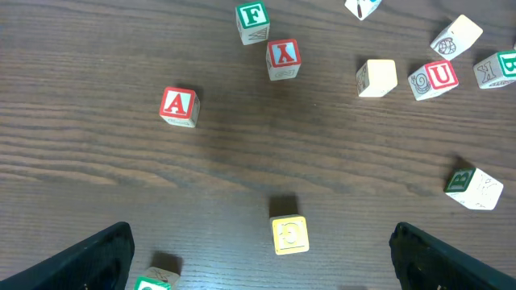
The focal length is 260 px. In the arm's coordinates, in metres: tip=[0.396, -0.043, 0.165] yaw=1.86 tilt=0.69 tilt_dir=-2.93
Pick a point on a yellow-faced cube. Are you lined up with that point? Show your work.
Yellow-faced cube: at (289, 225)
Where the gripper would land if it went straight down: (247, 218)
Gap right in the image ≈ 0.037 m
Gap up in the image ≈ -0.004 m
Image right, in the arm's axes = (cos(yaw), sin(yaw)) = (cos(1.86), sin(1.86)) = (-0.285, 0.958)
Image up, in the arm's axes = (-sin(yaw), cos(yaw)) = (-0.958, -0.285)
Move = gap right · image right + gap up · image up = 0.037 · (-0.285, 0.958) + (-0.004) · (-0.958, -0.285) = (-0.007, 0.037) m
Target = tip + move = (0.396, -0.043) + (-0.007, 0.037) = (0.389, -0.006) m
Distance to move = √((-0.007)² + 0.037²) = 0.038 m
Lined up (within 0.02 m)? 0.038 ≥ 0.02, so no
